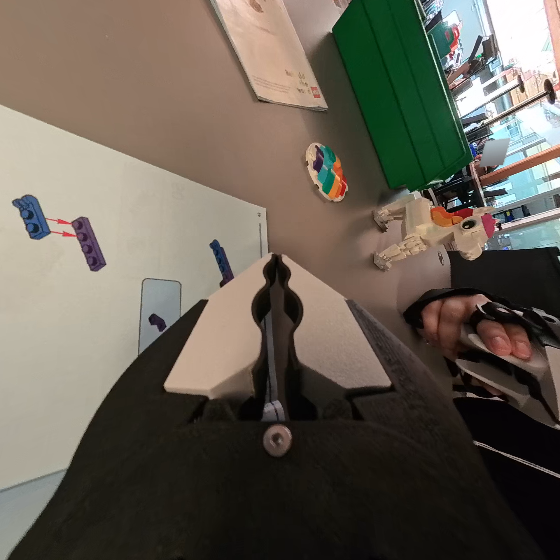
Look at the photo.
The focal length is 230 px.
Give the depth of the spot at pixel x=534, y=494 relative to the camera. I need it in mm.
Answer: about 282 mm
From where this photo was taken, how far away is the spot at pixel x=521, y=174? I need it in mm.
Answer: about 4838 mm
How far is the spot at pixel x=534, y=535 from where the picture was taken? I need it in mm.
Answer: about 256 mm
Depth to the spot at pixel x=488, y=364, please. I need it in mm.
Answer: about 218 mm
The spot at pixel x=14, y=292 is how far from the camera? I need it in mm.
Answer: about 78 mm
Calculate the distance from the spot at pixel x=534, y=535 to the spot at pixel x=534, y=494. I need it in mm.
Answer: about 44 mm
